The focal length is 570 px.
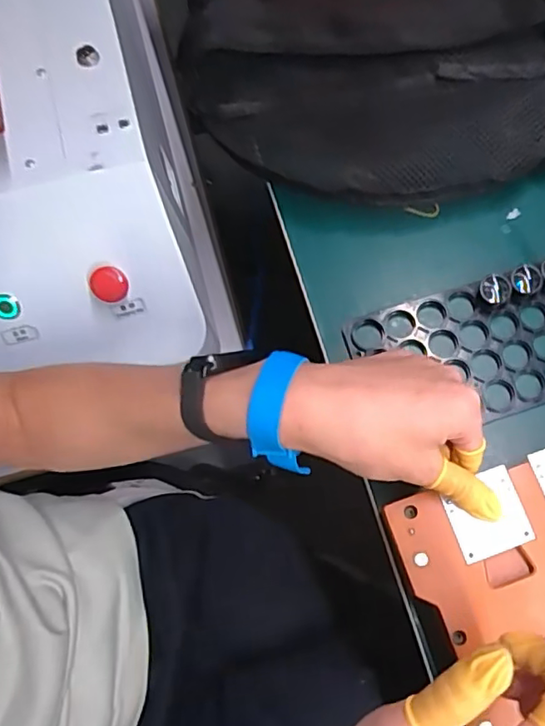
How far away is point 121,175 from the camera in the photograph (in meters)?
0.506

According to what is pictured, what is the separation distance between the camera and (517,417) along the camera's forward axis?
1.193 feet

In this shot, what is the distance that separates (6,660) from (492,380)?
40.2 cm

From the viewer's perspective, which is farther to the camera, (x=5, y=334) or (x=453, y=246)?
(x=5, y=334)

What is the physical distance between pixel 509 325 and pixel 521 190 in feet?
0.357

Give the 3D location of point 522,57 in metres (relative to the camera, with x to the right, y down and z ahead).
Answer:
(0.189, -0.220, 0.416)

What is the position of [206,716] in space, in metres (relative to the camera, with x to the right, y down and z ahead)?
(-0.045, 0.275, 0.427)

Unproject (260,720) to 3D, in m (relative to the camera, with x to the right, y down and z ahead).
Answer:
(-0.004, 0.278, 0.420)

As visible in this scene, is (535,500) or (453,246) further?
(453,246)

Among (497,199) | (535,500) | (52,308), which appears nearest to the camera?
(535,500)

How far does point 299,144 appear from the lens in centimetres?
44.9

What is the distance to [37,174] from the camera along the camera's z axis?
51.8 centimetres

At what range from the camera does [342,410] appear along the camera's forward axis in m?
0.293

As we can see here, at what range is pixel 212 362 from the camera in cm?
32.8

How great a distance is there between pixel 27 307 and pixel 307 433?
0.340 metres

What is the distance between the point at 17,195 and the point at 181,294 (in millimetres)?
140

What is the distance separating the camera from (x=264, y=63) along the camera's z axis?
0.465 metres

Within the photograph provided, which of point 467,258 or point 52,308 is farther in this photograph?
point 52,308

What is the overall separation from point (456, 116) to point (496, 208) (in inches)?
2.81

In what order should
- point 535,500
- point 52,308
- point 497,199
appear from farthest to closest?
1. point 52,308
2. point 497,199
3. point 535,500

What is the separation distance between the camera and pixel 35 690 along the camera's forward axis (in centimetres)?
42.5

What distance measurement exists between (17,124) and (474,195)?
0.373 m

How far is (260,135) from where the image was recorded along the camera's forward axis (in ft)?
1.512
